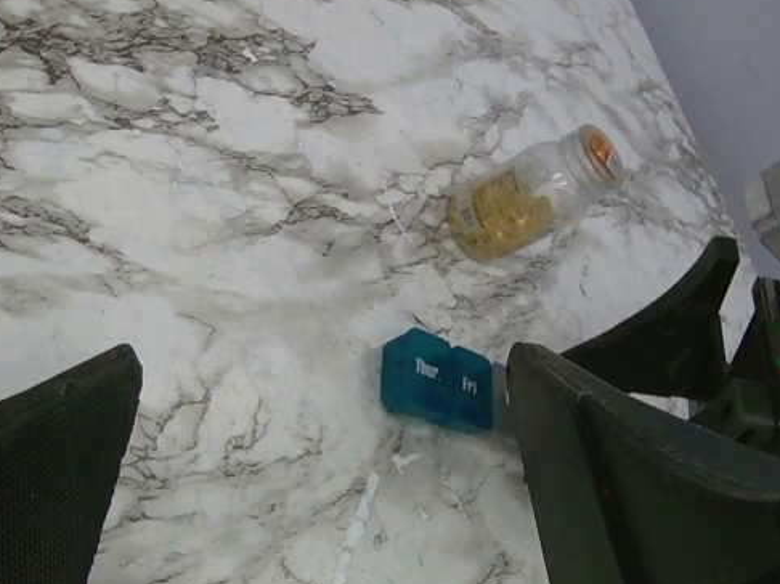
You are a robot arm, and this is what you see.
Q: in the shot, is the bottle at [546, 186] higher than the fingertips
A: Yes.
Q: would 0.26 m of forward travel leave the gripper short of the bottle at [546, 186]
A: No.
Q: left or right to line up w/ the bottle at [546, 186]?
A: Right.
